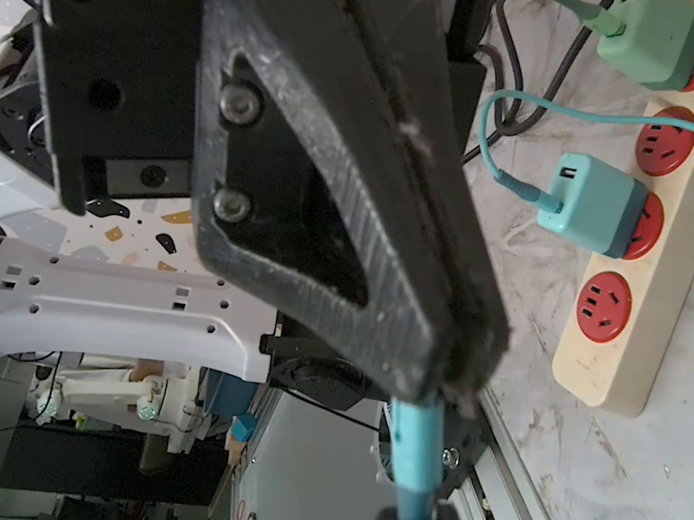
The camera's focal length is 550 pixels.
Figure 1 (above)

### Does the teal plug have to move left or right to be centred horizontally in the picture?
left

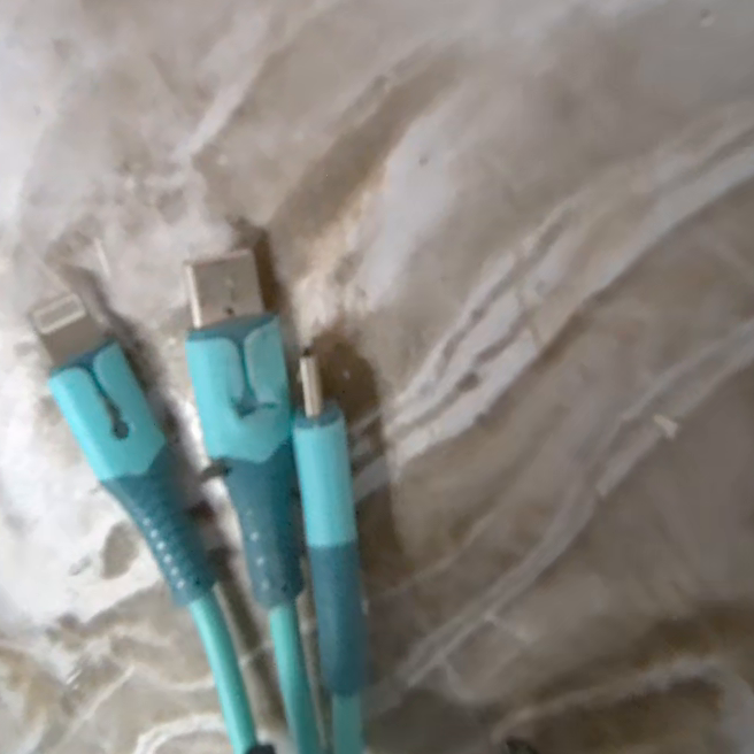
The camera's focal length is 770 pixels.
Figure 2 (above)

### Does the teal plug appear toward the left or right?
left

